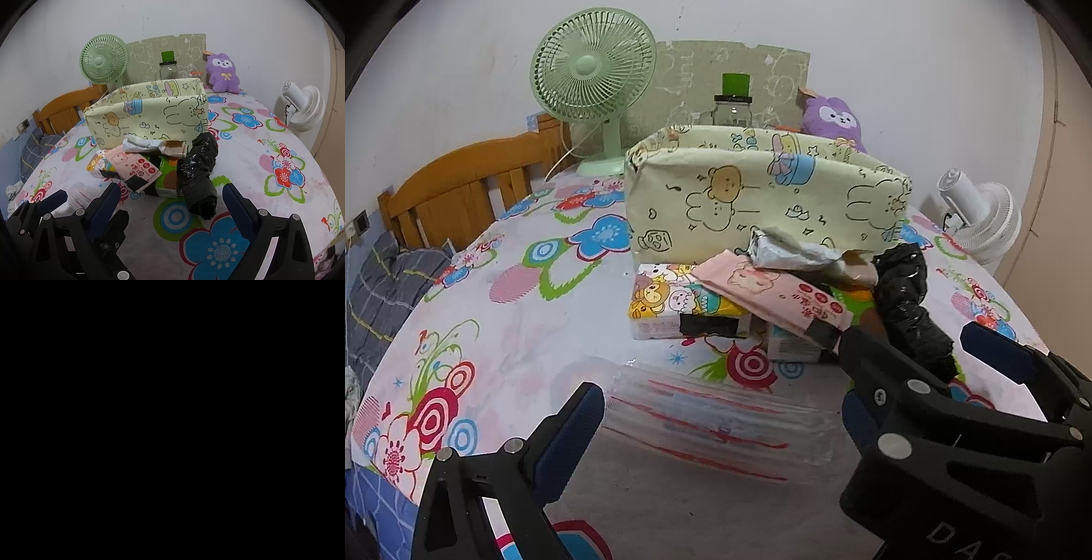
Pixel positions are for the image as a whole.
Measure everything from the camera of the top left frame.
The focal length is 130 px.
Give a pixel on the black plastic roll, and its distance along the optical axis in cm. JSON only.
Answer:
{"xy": [198, 172], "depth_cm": 13.6}

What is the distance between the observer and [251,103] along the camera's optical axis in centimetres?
37.7

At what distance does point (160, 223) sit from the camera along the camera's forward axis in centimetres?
12.8

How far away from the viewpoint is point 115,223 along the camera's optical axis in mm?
84

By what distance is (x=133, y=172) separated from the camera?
0.494 feet

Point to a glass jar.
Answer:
[168, 69]

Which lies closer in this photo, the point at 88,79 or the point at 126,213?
the point at 126,213

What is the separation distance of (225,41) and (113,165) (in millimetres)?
690

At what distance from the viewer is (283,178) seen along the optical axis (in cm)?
14.1

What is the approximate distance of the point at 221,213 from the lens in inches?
5.00

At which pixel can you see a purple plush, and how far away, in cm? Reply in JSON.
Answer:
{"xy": [222, 73], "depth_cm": 44.6}

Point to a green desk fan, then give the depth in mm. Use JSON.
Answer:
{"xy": [103, 62], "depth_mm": 361}

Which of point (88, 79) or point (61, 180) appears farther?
point (88, 79)

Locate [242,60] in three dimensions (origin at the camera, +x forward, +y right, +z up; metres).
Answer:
(0.491, 0.359, 0.436)

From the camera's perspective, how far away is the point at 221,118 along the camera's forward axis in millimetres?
298

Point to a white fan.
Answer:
(302,107)

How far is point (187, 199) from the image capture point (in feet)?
0.394

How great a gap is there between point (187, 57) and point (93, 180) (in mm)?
626

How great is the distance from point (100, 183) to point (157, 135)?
117mm

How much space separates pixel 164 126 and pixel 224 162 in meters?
0.103

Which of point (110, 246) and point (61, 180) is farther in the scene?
point (61, 180)

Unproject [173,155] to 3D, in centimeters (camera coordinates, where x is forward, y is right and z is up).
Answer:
(16.6, 0.2, -0.9)
